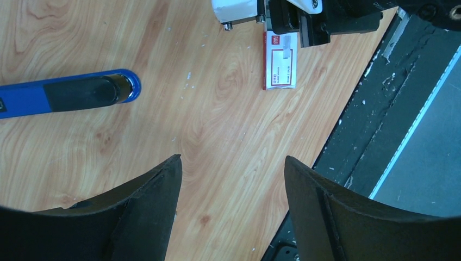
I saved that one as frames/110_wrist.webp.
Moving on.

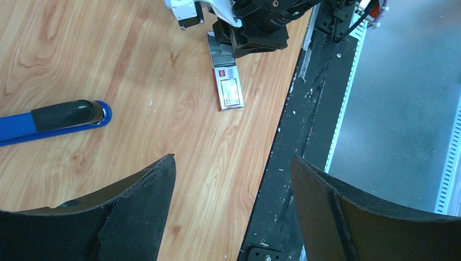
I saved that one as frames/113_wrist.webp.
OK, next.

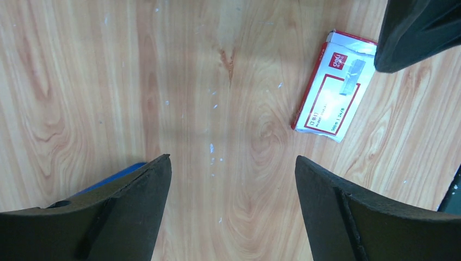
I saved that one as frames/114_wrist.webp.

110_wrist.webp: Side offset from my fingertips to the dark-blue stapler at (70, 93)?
Left: 14.2 centimetres.
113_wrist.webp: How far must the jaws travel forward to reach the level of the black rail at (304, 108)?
~22.8 centimetres.
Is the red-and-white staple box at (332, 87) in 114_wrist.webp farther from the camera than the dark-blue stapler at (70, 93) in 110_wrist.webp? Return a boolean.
False
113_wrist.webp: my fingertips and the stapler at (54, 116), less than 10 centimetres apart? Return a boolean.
False
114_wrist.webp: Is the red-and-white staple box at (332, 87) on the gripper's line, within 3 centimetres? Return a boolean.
False
